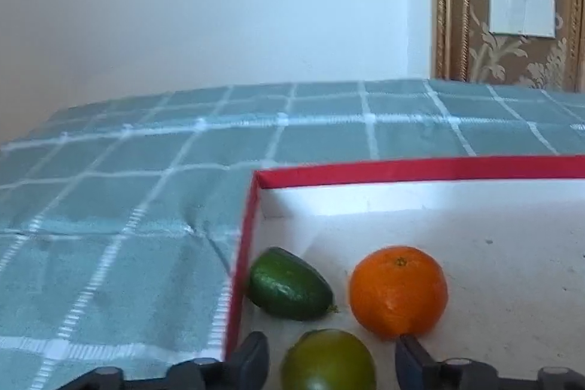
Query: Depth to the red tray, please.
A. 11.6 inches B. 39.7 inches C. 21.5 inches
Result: A
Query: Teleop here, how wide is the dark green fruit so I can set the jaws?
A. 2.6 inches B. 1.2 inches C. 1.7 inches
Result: B
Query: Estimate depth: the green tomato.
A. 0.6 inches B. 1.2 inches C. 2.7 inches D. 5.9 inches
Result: D
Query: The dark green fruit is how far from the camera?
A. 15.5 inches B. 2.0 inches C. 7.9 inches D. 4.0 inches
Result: C
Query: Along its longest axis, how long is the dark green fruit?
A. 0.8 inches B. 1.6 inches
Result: B
